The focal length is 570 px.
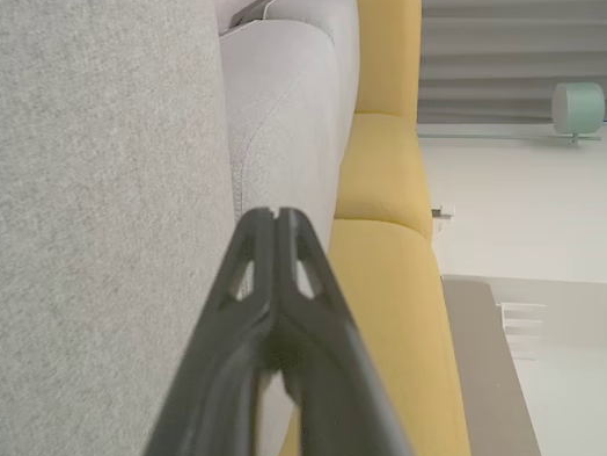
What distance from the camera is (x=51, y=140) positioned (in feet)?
0.564

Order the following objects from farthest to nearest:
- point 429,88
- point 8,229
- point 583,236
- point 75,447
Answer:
1. point 429,88
2. point 583,236
3. point 75,447
4. point 8,229

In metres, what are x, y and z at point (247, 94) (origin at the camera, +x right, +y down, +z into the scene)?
(-0.080, -0.189, 0.785)

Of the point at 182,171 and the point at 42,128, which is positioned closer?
the point at 42,128

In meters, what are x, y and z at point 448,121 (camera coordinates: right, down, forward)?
(0.958, -0.712, 3.771)

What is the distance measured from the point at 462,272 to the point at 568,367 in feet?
1.573

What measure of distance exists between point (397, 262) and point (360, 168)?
63.5cm

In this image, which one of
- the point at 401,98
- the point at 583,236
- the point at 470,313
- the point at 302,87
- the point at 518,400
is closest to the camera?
the point at 302,87

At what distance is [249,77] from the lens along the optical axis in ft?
2.856

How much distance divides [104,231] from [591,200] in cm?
283.4

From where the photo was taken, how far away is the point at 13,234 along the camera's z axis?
15.8 centimetres

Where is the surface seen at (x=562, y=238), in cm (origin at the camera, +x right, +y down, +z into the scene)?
(103.5, 3.7, 233.9)

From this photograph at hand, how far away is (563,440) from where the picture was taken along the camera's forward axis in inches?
70.29

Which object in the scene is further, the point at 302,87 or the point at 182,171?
the point at 302,87

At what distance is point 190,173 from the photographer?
300mm

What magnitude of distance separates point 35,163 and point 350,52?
6.409 ft

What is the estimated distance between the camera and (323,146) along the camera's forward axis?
43.81 inches

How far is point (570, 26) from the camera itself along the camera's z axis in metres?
3.422

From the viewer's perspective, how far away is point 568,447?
69.39 inches

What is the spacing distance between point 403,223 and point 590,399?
84.1cm

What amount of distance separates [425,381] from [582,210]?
1.759m

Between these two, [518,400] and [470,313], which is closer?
[518,400]

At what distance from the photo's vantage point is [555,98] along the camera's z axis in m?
3.217
